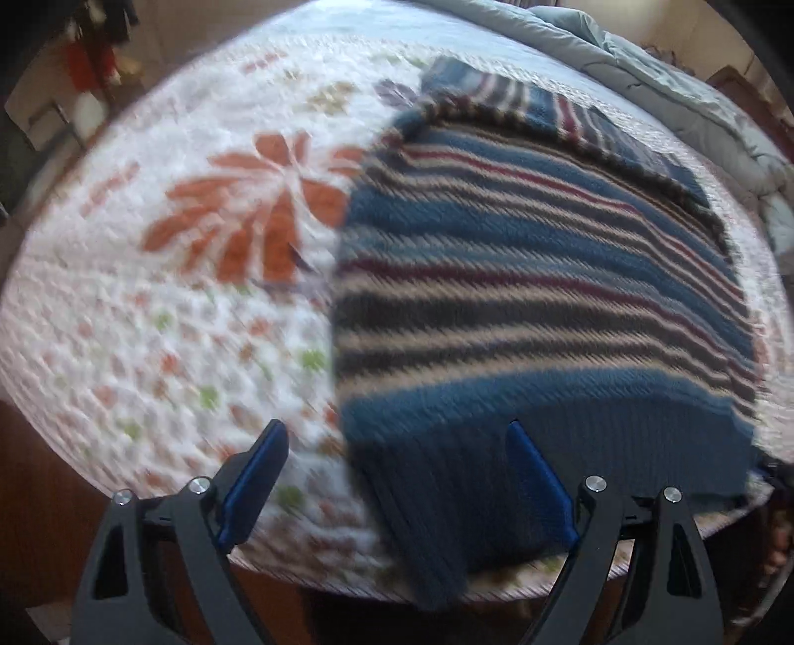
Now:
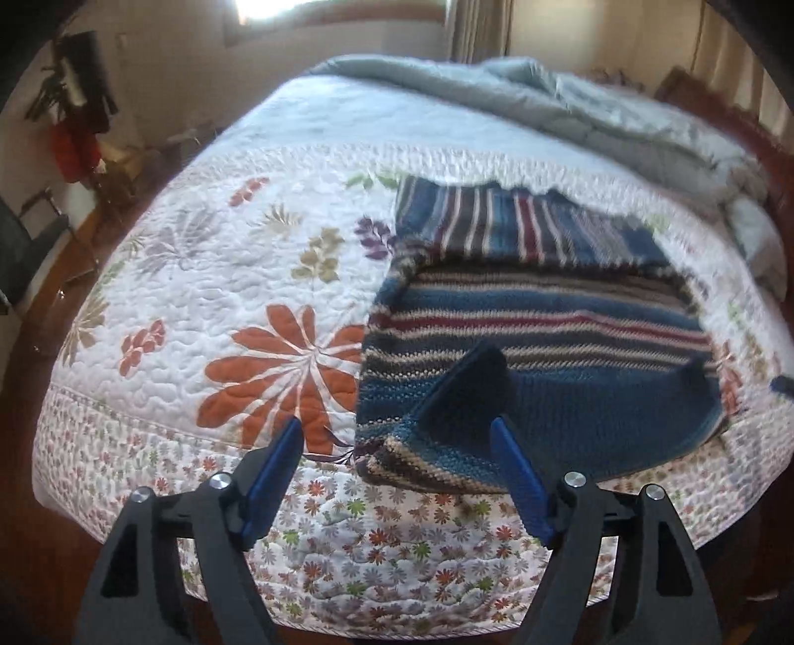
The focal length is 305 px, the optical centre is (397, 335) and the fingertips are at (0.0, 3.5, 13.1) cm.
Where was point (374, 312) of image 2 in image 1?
[382, 133]
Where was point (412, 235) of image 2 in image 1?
[439, 87]
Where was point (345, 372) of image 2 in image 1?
[335, 186]
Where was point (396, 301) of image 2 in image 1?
[411, 134]
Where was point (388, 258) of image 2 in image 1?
[408, 106]
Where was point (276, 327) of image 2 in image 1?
[261, 150]
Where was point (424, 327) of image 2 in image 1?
[443, 159]
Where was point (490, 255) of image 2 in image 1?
[526, 121]
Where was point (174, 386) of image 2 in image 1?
[130, 216]
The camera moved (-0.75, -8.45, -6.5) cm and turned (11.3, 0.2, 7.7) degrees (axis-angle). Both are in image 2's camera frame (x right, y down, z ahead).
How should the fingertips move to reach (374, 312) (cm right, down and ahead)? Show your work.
In image 1: (382, 133)
Lens distortion: too large to triangulate
Estimated depth: about 28.0 cm
Right of the camera = (x - centre x) * depth / focal length = (374 - 397) * 28.0 / 305 = -2.1 cm
Down from the camera = (y - centre y) * depth / focal length = (312 - 335) * 28.0 / 305 = -2.1 cm
Offset = (right, down, depth) - fingertips = (-2.1, -2.1, 28.0) - (0.0, 3.5, 13.1) = (-2.1, -5.6, 14.9) cm
Would the fingertips close on that exact spot? no
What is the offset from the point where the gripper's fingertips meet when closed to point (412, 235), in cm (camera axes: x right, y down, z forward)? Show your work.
In image 1: (439, 87)
Lens distortion: too large to triangulate
Estimated depth: about 32.9 cm
Right of the camera: about 1.7 cm
Down from the camera: about -11.2 cm
Offset = (right, down, depth) - fingertips = (1.7, -11.2, 32.9) - (0.0, 3.5, 13.1) = (1.7, -14.7, 19.8) cm
Would the fingertips close on that exact spot? no
